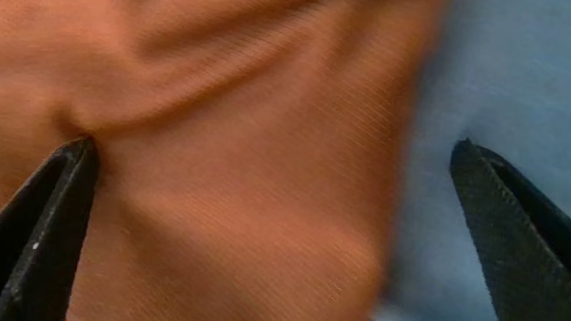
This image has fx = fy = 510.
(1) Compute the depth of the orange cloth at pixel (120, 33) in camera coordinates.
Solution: Looking through the camera, the orange cloth at pixel (120, 33) is about 97 millimeters away.
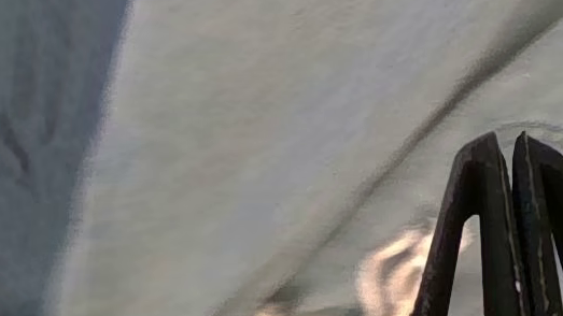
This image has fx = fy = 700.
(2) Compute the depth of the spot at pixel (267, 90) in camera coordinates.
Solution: Looking through the camera, the spot at pixel (267, 90) is about 254 millimeters away.
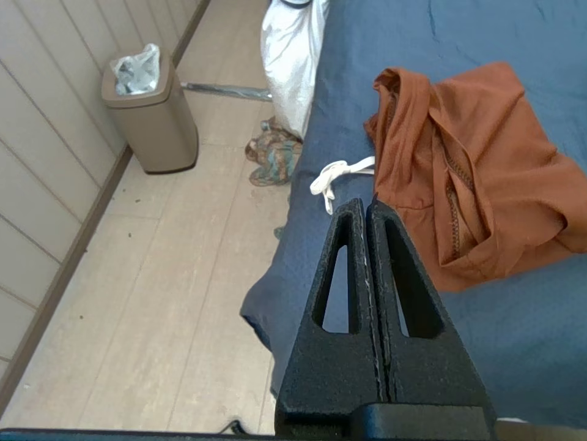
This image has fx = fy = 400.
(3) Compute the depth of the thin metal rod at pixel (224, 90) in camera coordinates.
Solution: Looking through the camera, the thin metal rod at pixel (224, 90) is about 1480 millimeters away.
